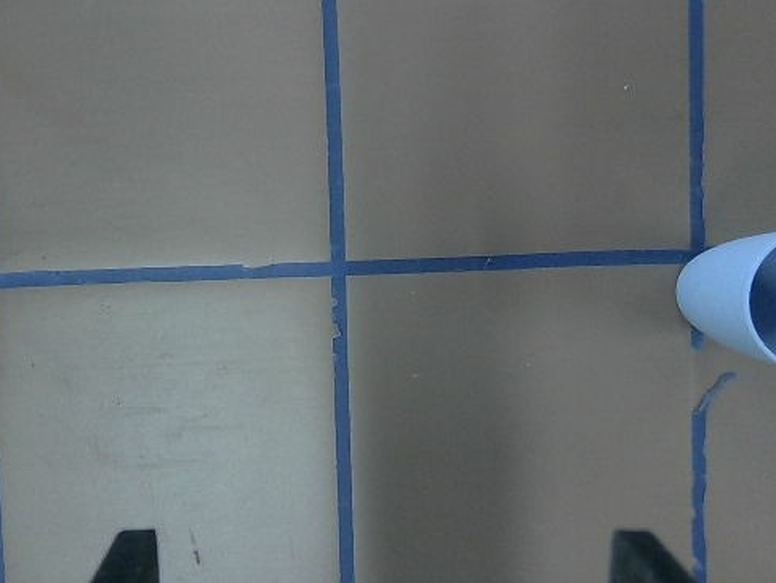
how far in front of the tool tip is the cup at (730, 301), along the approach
Around 10.2 in.
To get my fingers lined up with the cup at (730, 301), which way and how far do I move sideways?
8.4 in right.
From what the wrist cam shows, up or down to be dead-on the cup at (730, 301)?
Up.
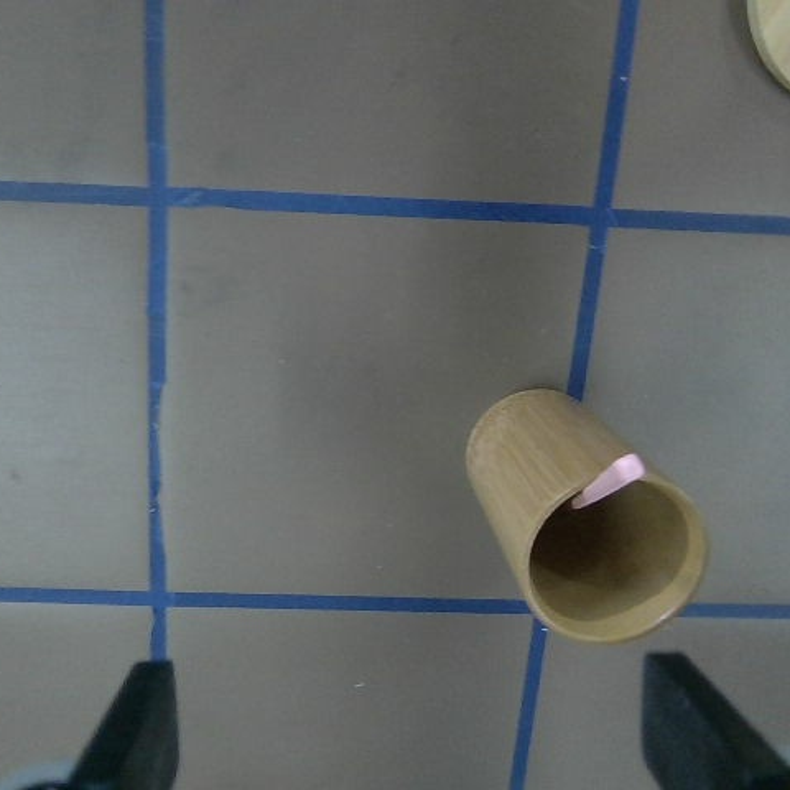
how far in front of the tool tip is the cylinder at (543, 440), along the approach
Around 7.7 in.
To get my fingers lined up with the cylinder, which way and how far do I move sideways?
3.1 in right.
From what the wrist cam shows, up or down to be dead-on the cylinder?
Up.
